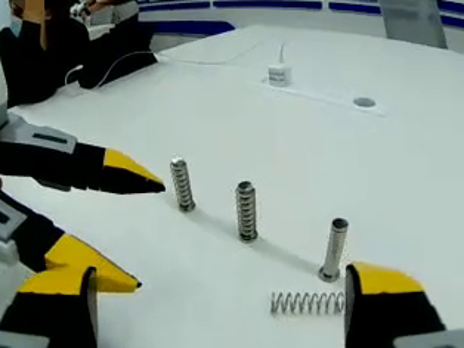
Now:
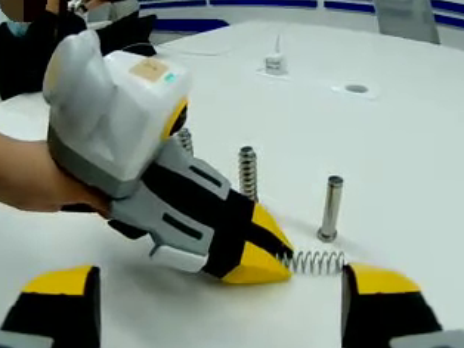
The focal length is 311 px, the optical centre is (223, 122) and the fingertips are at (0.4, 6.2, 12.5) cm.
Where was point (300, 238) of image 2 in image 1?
[301, 275]
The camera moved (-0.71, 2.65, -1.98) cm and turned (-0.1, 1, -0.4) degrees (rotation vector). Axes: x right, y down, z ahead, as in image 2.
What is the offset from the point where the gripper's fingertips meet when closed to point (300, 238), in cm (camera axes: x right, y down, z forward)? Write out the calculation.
Same point in image 1: (301, 275)
Lens distortion: too large to triangulate
Depth ≈ 23.5 cm
Right of the camera ≈ 6.3 cm
Down from the camera ≈ 9.4 cm
From the fingertips = (right, down, depth) − fingertips = (6.3, 9.4, 23.5) − (0.4, 6.2, 12.5) = (5.9, 3.2, 11.0) cm
Between the fingers? no
